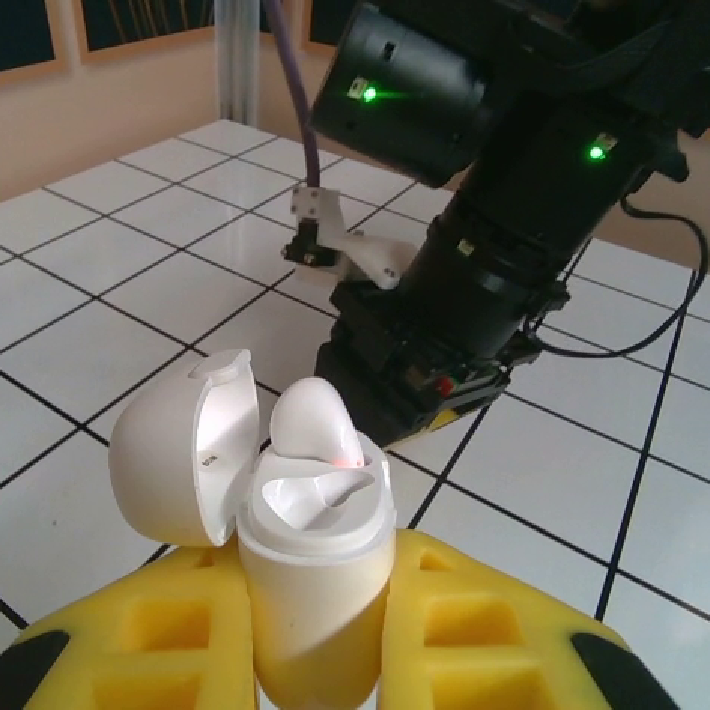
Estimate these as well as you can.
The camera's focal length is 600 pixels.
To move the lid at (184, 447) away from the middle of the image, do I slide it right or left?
left
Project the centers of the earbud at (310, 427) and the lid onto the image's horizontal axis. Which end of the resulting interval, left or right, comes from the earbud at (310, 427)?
right
